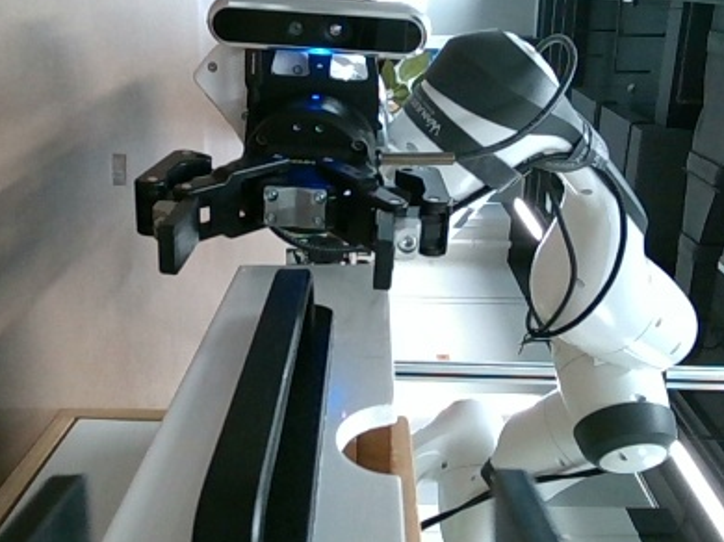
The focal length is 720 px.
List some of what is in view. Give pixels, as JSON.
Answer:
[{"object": "handle", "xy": [270, 487]}]

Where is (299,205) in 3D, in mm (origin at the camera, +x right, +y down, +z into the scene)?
(-31, -33, 354)

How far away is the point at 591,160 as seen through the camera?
1.978ft

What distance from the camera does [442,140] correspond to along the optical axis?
55.7 cm

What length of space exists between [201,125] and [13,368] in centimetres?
46.3

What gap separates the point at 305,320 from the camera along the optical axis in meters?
0.283

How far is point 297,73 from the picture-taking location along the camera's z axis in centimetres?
36.8

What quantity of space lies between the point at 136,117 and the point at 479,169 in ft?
0.898

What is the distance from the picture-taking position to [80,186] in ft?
1.470

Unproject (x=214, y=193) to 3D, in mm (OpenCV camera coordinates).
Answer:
(-71, -37, 341)

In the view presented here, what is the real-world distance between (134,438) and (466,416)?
2.517ft

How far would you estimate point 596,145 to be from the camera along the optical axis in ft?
1.982

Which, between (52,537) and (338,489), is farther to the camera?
(338,489)

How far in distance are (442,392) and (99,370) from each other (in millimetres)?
1282

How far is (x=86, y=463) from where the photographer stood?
0.383 meters

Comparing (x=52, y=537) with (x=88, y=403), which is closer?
(x=52, y=537)

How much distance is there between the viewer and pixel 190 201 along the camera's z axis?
0.330 metres

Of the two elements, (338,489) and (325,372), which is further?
(325,372)
